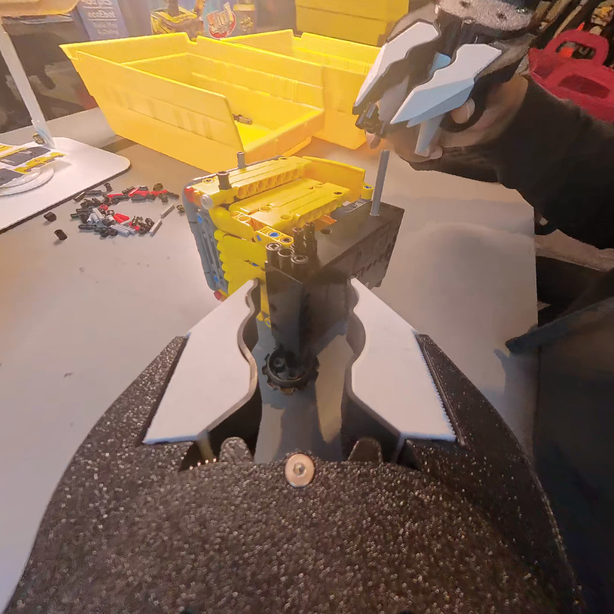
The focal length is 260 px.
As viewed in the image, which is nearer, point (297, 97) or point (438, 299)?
point (438, 299)

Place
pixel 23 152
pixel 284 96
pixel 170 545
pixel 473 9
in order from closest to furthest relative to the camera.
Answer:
pixel 170 545 < pixel 473 9 < pixel 23 152 < pixel 284 96

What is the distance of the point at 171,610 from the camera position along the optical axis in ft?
0.12

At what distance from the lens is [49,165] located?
33.8 cm

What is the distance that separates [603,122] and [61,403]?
529 millimetres

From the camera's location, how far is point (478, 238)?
320 millimetres

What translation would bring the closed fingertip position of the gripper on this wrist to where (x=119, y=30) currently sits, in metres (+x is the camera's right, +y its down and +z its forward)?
(-0.312, -0.444, 0.275)

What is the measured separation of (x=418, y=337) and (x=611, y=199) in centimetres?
35.2

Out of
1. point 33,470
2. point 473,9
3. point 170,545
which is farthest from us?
point 473,9

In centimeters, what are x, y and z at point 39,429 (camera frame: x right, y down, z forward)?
(-17.0, 7.8, 16.4)

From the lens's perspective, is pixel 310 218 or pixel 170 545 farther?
pixel 310 218

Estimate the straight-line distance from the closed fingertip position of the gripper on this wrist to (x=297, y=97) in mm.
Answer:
422

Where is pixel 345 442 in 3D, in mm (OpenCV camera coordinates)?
(26, 90, 171)

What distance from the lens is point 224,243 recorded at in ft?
0.51

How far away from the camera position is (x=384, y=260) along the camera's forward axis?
0.19 meters

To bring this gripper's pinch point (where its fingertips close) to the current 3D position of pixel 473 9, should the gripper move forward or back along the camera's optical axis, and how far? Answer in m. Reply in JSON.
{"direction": "forward", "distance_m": 0.042}

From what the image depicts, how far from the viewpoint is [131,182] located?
1.119 feet

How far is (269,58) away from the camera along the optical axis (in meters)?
0.41

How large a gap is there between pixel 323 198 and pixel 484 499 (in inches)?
6.35

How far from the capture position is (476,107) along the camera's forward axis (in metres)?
0.20

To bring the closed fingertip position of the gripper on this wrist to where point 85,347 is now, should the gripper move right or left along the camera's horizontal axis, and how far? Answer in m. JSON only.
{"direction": "left", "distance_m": 0.170}

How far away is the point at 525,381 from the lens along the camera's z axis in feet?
0.68

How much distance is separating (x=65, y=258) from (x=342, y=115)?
0.43 meters

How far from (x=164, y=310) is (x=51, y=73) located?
2829mm

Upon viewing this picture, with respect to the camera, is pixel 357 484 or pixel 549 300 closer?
pixel 357 484

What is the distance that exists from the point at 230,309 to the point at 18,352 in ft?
0.67

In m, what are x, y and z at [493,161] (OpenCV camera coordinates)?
(0.208, -0.162, 0.287)
